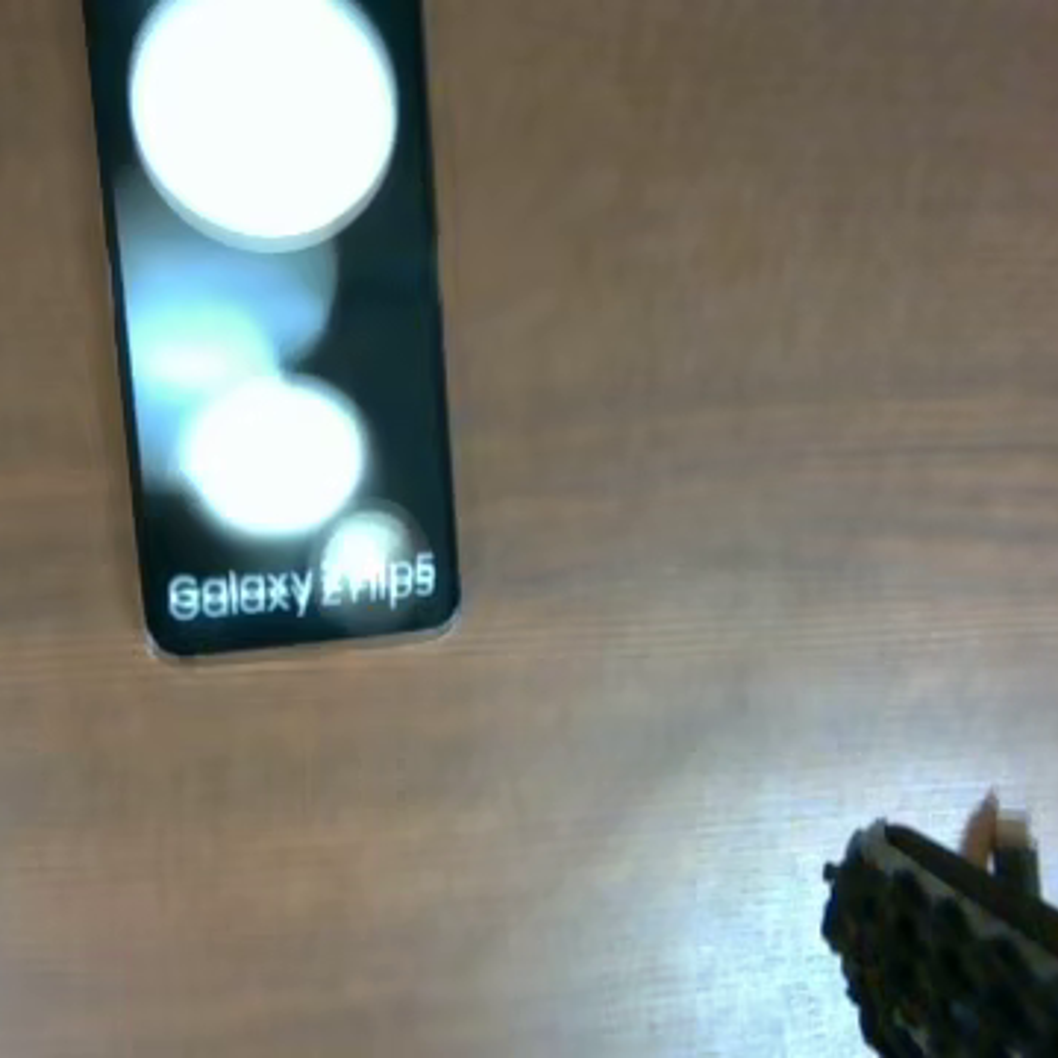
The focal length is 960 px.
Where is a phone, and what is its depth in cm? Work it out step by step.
Position in the image: (260, 92)
Edge pixels: (114, 330), (440, 309)
Apparent span = sqrt((440 - 114)^2 + (330 - 309)^2) = 327 px
Actual span ≈ 7.0 cm
Depth = focal length * actual span / apparent span = 960 * 7.0 / 327 = 20.6 cm
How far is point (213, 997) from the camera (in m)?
0.224
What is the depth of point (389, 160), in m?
0.209
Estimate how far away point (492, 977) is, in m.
0.235
